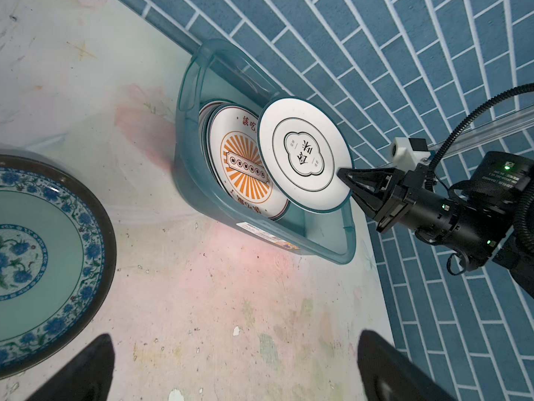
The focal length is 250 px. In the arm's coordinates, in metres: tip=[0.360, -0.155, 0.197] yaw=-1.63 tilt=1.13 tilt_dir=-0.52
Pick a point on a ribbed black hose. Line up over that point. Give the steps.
Ribbed black hose: pixel (528, 236)
Spot straight below the gripper: (88, 334)
Offset right in the picture ~ 0.316 m
Offset up in the picture ~ 0.083 m
Picture right, in the arm's axes = (cos(yaw), sin(yaw)) = (cos(-1.63), sin(-1.63)) = (-0.059, -0.998)
Picture up, in the arm's axes = (-sin(yaw), cos(yaw)) = (0.998, -0.059)
Move = offset right * picture right + offset up * picture up = 0.316 * (-0.059, -0.998) + 0.083 * (0.998, -0.059) = (0.064, -0.320) m
New position = tip + move = (0.360, -0.155) + (0.064, -0.320) = (0.424, -0.475) m
Distance to move = sqrt(0.064**2 + (-0.320)**2) = 0.326 m
Lined up to begin with (within 0.02 m)? 0.326 >= 0.02, so no
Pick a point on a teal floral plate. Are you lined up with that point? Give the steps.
Teal floral plate: pixel (3, 240)
Spot straight below the gripper: (88, 334)
Offset right in the picture ~ -0.079 m
Offset up in the picture ~ 0.061 m
Picture right, in the arm's axes = (cos(yaw), sin(yaw)) = (cos(-1.63), sin(-1.63)) = (-0.059, -0.998)
Picture up, in the arm's axes = (-sin(yaw), cos(yaw)) = (0.998, -0.059)
Move = offset right * picture right + offset up * picture up = -0.079 * (-0.059, -0.998) + 0.061 * (0.998, -0.059) = (0.066, 0.075) m
New position = tip + move = (0.360, -0.155) + (0.066, 0.075) = (0.426, -0.080) m
Distance to move = sqrt(0.066**2 + 0.075**2) = 0.100 m
Lined up (within 0.02 m)? 0.100 >= 0.02, so no
